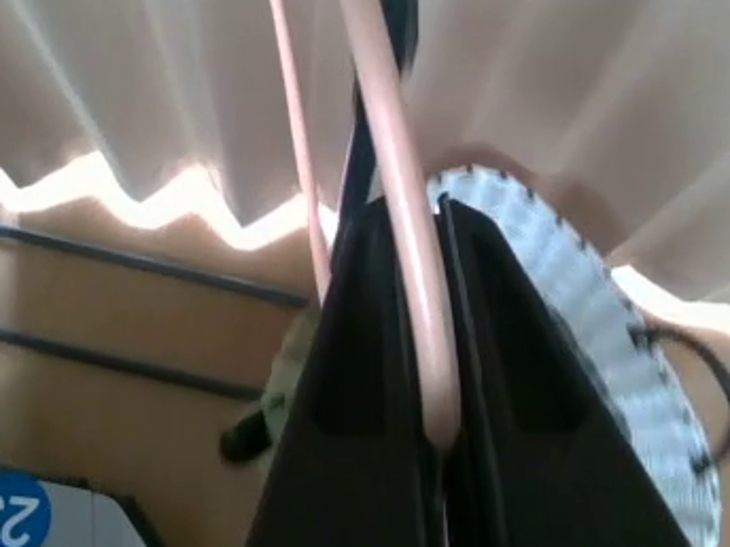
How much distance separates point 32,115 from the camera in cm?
92.6

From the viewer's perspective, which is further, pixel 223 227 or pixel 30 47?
pixel 223 227

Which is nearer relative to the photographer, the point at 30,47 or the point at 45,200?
the point at 30,47

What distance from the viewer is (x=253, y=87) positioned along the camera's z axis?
0.844 m

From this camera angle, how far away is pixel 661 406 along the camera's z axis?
2.142 feet

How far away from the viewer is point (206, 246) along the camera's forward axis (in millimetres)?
1075

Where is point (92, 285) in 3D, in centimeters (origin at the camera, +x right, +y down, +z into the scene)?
(-41.0, 1.7, 104.4)

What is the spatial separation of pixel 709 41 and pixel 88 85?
2.261ft

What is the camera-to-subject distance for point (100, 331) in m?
1.028

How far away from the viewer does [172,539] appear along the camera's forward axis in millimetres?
968

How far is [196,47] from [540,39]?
373 millimetres

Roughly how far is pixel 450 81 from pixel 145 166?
0.493m

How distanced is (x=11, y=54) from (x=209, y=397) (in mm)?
523

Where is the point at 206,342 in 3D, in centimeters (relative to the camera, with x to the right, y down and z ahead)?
(-23.5, 10.2, 103.9)

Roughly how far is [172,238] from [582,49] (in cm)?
66.4

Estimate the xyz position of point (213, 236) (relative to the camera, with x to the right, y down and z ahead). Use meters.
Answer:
(-0.236, -0.059, 1.079)

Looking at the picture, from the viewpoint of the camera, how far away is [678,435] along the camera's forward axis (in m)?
0.638

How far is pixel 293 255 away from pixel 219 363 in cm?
19.9

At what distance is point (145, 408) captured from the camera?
1.007 metres

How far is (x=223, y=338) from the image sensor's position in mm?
1043
